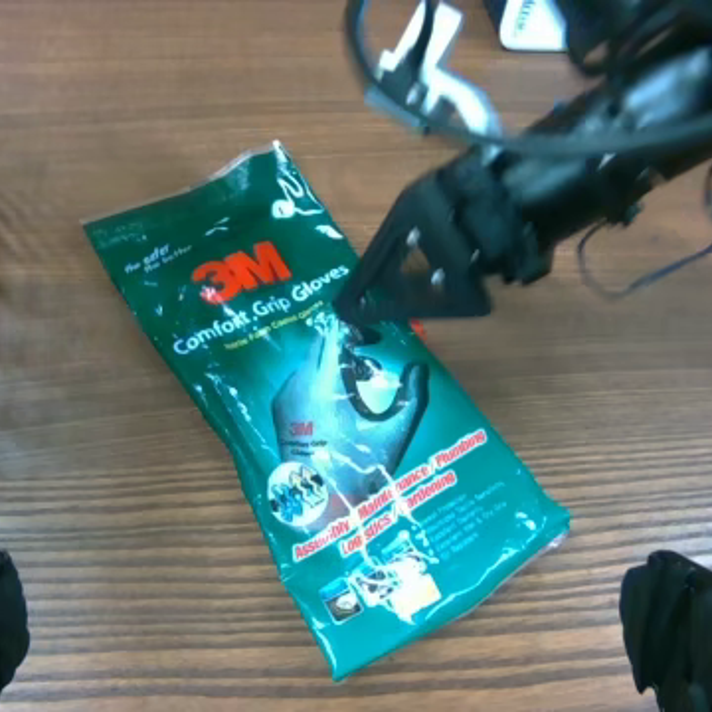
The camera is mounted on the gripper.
Is 0.3 m more than the distance from the fingertips to the package seen at 404,513? Answer yes or no. yes
